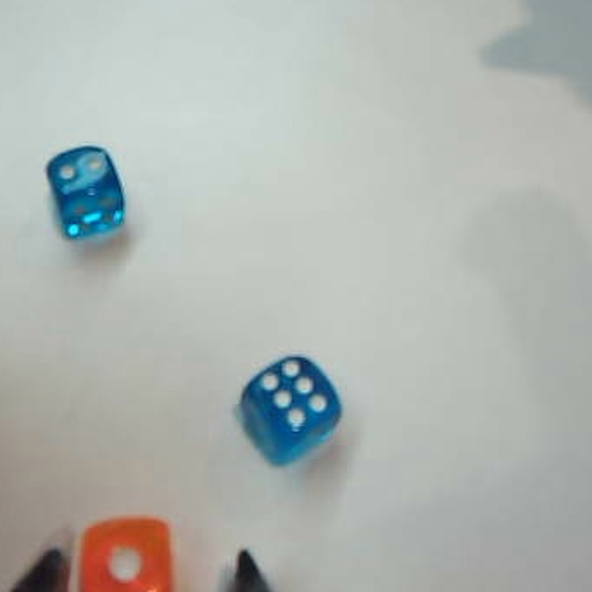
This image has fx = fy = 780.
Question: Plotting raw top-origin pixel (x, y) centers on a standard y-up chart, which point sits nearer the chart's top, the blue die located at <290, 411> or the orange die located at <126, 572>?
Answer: The orange die.

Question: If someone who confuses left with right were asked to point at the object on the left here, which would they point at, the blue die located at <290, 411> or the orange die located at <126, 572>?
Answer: The blue die.

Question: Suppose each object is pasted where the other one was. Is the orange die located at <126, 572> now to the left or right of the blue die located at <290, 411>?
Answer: Right.

